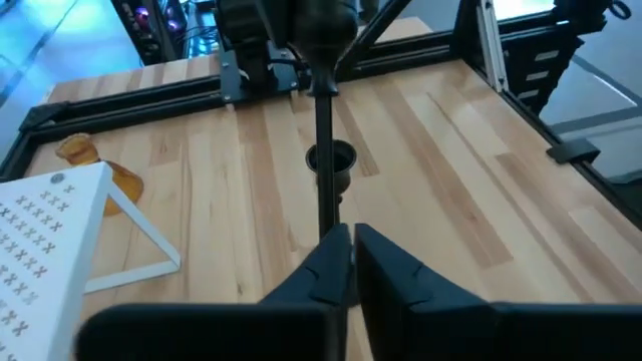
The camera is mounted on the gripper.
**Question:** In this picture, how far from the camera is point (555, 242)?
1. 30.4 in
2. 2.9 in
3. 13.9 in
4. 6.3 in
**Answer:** 3

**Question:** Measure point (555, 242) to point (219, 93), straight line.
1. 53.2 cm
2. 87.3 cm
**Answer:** 1

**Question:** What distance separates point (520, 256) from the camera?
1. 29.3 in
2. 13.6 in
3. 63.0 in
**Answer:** 2

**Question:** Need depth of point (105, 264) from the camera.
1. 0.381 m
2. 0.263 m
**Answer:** 1

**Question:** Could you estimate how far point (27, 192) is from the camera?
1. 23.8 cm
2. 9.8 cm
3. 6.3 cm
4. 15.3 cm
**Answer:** 1

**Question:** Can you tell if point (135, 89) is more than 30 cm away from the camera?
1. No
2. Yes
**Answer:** 2

